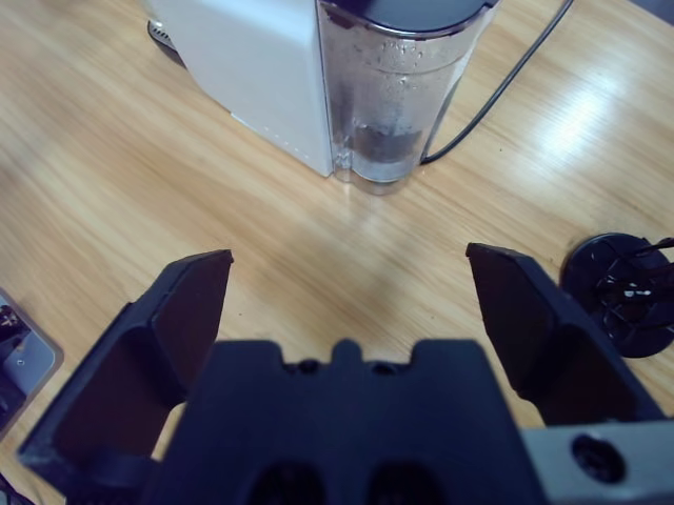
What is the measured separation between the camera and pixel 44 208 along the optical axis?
30.1 centimetres

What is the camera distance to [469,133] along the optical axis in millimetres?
319

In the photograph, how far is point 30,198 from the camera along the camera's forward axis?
30.4 centimetres

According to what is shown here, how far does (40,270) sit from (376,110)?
1.097 feet

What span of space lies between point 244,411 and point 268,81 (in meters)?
0.236

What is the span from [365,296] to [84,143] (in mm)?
329

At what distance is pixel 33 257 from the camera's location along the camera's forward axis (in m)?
0.290

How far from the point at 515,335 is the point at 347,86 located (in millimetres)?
166

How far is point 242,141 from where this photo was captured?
0.318 m

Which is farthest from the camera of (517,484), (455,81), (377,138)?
(377,138)

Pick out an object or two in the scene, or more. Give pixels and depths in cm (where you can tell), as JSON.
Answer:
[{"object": "cable", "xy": [506, 85]}, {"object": "black stand", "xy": [621, 278], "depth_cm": 27.0}, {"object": "clear water tank", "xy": [400, 88]}]

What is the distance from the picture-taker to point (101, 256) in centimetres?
29.0

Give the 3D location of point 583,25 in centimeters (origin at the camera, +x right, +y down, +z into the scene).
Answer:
(27.7, -28.1, 35.0)

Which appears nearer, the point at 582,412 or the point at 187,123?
the point at 582,412

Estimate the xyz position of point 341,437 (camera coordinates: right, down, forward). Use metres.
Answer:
(-0.001, 0.025, 0.045)

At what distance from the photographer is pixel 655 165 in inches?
12.15

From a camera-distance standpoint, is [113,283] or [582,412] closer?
[582,412]

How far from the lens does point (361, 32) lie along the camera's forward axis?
0.481 feet
